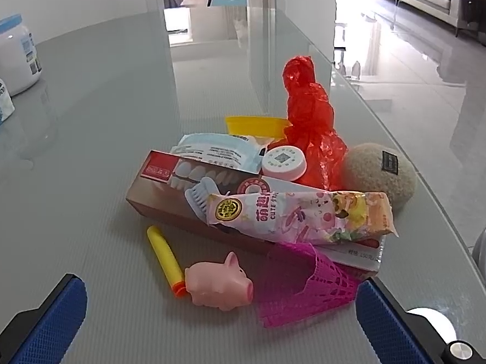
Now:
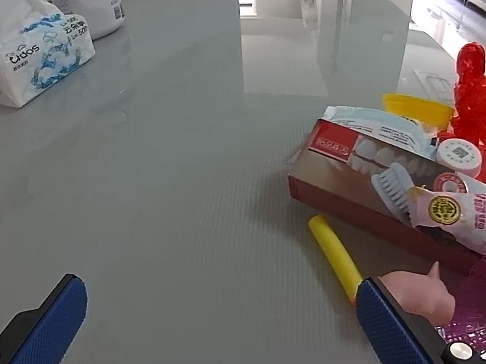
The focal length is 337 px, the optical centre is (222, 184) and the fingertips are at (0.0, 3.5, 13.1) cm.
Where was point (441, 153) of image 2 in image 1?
[263, 161]
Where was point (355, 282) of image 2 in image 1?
[174, 273]
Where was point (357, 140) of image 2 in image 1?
[177, 163]
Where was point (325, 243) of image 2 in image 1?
[155, 246]
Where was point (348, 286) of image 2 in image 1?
[169, 277]
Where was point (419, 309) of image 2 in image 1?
[210, 291]
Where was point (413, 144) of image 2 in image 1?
[239, 157]
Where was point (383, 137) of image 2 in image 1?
[208, 156]
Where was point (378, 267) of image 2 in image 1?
[191, 261]
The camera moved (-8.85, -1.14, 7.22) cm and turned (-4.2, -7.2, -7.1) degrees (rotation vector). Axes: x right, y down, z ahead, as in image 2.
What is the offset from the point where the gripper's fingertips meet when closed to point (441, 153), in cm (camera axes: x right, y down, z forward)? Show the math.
Match in image 1: (263, 161)
Lens distortion: too large to triangulate
Estimated depth ~ 21.6 cm
Right of the camera ~ 16.7 cm
Down from the camera ~ -2.3 cm
From the fingertips = (right, down, depth) - fingertips = (16.7, -2.3, 21.6) - (0.0, 3.5, 13.1) = (16.7, -5.8, 8.5) cm
Between the fingers? no
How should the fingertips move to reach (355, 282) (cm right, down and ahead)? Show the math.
Match in image 1: (174, 273)
Lens distortion: too large to triangulate
Estimated depth ~ 17.7 cm
Right of the camera ~ 7.6 cm
Down from the camera ~ 5.7 cm
From the fingertips = (right, down, depth) - fingertips = (7.6, 5.7, 17.7) - (0.0, 3.5, 13.1) = (7.6, 2.2, 4.6) cm
Between the fingers? no
